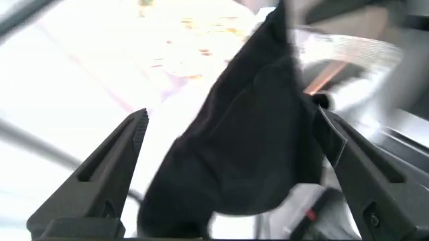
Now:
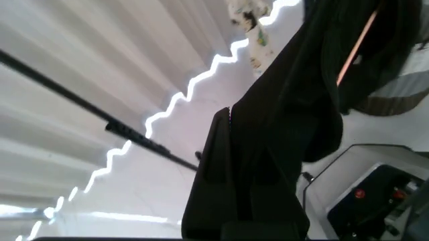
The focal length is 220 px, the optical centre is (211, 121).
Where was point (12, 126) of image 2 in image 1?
out of view
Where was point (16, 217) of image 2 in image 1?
out of view
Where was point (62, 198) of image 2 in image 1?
out of view
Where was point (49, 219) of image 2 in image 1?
out of view
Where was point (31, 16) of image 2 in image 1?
out of view
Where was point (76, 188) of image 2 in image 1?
out of view
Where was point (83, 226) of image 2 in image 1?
out of view
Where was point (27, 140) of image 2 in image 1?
out of view
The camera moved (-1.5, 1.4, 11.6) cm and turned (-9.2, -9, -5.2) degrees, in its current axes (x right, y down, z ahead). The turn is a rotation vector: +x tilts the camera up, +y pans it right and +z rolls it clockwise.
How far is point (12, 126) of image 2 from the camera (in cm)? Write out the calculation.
In image 1: out of view, so can't triangulate
Depth ≈ 107.5 cm
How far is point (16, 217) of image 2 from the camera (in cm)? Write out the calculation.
In image 1: out of view, so can't triangulate
Depth ≈ 141.6 cm
